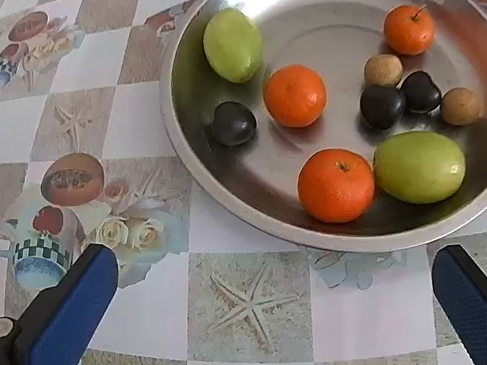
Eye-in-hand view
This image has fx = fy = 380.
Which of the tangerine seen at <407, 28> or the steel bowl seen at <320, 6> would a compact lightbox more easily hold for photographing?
The tangerine.

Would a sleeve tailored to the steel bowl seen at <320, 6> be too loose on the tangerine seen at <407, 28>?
Yes.

